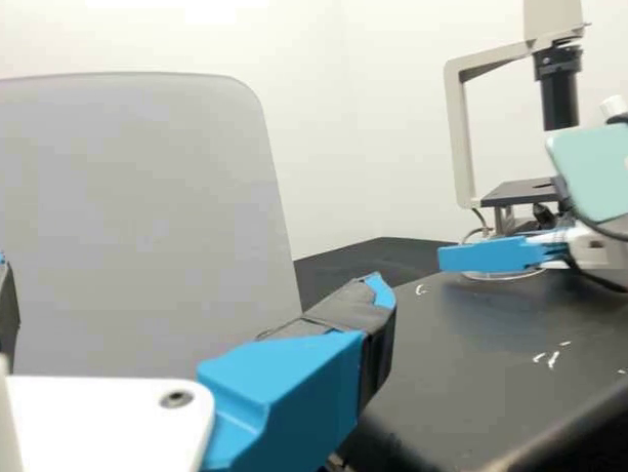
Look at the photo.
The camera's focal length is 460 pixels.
**Question:** hey which is further back, the point at (599, 345) or the point at (508, 159)
**Answer:** The point at (508, 159).

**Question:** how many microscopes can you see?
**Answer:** One

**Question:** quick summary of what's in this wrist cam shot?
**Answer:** Blue and white gripper parts, one jaw wrapped in dark tape, in front of a grey chair back and a black table with a microscope and another blue-tipped robot gripper on the right.

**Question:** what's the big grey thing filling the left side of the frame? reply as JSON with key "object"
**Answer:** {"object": "chair backrest"}

**Question:** What's the z-distance of the point at (41, 68) from the camera?
**Answer:** About 81.5 cm.

**Question:** Of the point at (343, 59) and the spot @ (131, 217), which lies nearer to the camera?
**Answer:** The spot @ (131, 217).

